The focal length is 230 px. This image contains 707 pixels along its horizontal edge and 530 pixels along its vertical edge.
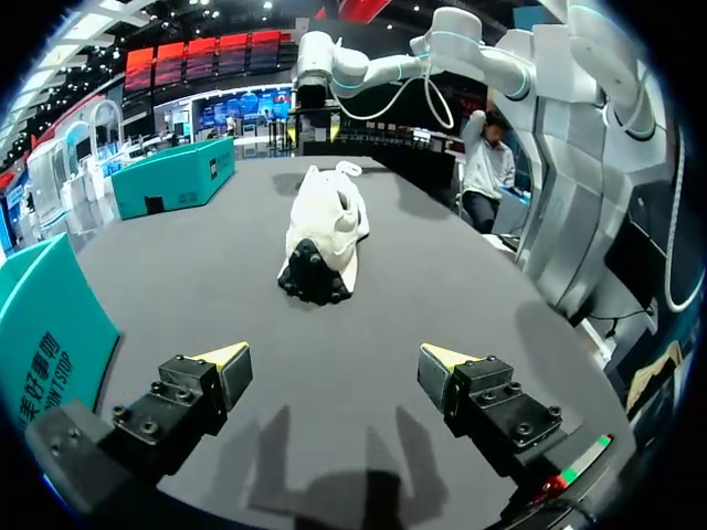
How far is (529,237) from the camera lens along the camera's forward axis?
23.80 inches

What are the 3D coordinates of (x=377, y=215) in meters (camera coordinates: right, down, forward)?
(0.069, -0.098, 0.476)

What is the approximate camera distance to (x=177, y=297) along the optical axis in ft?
0.796

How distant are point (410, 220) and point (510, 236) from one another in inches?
33.87

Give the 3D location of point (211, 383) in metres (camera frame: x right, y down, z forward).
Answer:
(-0.050, 0.045, 0.069)

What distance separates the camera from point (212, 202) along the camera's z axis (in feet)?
1.675

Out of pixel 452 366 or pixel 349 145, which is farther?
pixel 349 145

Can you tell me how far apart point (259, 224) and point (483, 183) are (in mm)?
1668

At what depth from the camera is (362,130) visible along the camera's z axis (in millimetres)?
2521

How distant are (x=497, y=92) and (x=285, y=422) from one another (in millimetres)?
906

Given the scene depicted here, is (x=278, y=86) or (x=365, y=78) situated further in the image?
(x=278, y=86)

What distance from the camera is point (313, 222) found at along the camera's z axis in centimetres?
21.7

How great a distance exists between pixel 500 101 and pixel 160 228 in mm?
993

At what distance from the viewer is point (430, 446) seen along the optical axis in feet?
0.427

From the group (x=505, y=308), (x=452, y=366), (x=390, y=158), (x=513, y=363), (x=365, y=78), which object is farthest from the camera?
(x=390, y=158)

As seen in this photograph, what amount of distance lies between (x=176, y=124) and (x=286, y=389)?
700.0 cm

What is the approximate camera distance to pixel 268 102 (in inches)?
183.01

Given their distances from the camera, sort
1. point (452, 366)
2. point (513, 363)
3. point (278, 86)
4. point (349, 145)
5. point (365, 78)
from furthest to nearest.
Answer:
point (278, 86) > point (349, 145) > point (365, 78) > point (513, 363) > point (452, 366)

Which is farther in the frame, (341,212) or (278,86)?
(278,86)

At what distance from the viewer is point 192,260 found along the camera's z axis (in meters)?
0.310

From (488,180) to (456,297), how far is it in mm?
1603

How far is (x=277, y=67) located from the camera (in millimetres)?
4144

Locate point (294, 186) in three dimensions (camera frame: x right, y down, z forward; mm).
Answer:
(-138, -215, 619)
